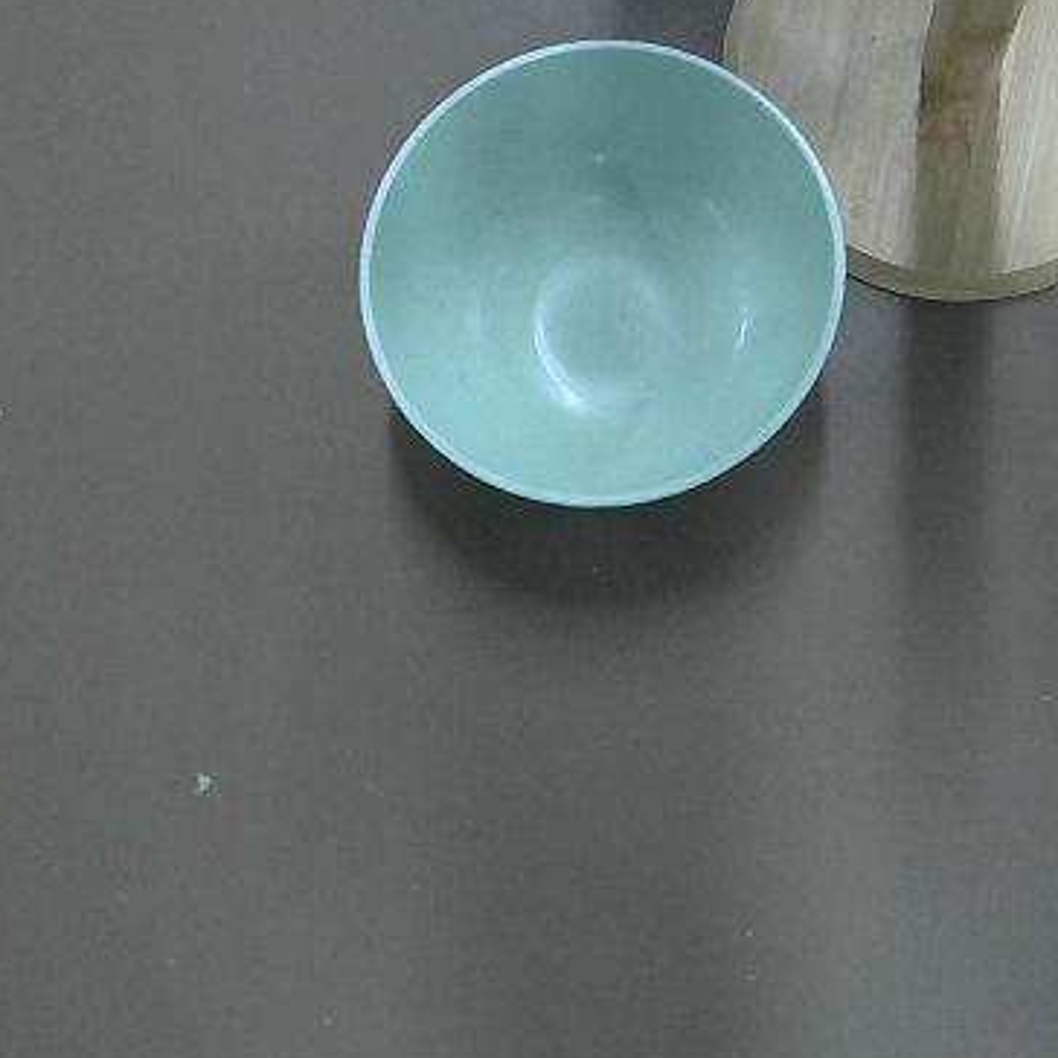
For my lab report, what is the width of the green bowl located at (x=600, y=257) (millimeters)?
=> 133 millimeters.
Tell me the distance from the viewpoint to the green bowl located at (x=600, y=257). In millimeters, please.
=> 418 millimeters.
